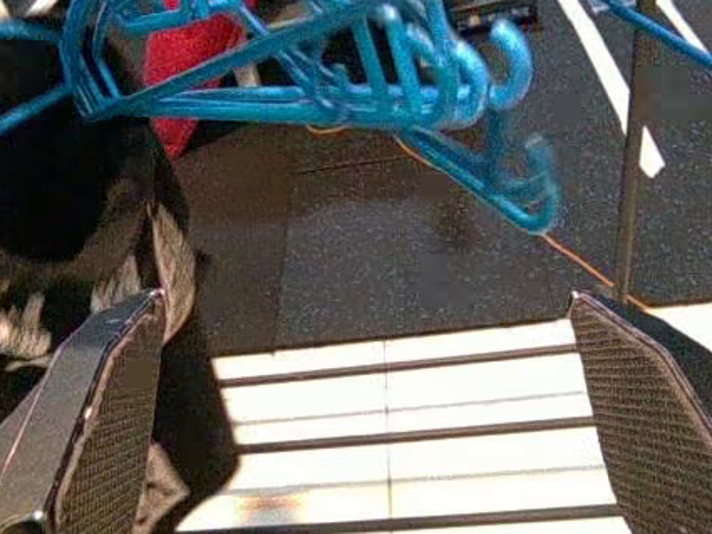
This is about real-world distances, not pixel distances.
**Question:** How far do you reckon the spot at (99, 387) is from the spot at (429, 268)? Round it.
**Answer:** Around 41 in, point to point.

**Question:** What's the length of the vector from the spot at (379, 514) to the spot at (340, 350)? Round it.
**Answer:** About 10 in, straight-line.

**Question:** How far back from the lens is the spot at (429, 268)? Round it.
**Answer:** Its depth is about 43 in.

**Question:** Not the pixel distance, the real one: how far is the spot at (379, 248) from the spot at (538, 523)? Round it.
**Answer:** Somewhere around 19 in.

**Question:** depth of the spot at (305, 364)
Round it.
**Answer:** 40 in.

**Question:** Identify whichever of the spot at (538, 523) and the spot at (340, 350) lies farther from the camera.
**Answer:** The spot at (340, 350) is the more distant one.

